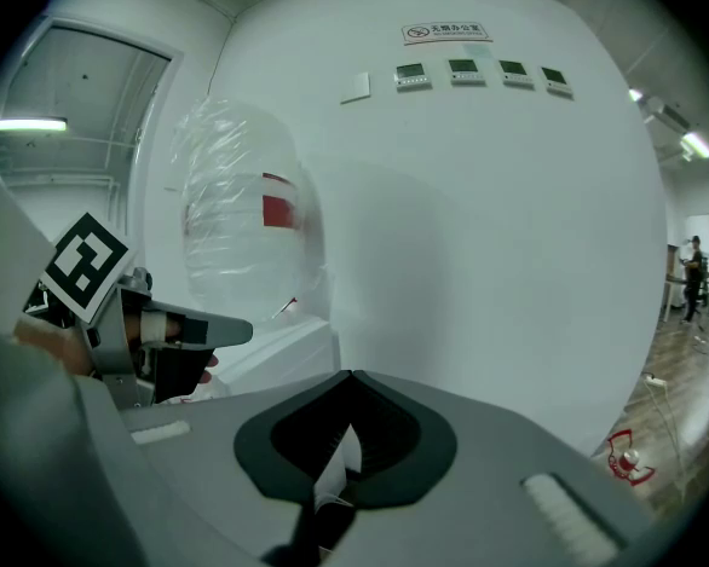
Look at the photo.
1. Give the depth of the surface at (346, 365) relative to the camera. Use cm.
47.7 centimetres
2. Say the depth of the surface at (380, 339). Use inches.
17.0 inches
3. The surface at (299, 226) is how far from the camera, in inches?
14.8 inches
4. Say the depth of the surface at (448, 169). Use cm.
32.0 centimetres
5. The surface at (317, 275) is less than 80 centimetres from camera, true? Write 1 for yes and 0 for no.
1
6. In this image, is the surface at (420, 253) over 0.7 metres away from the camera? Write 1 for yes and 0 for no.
0
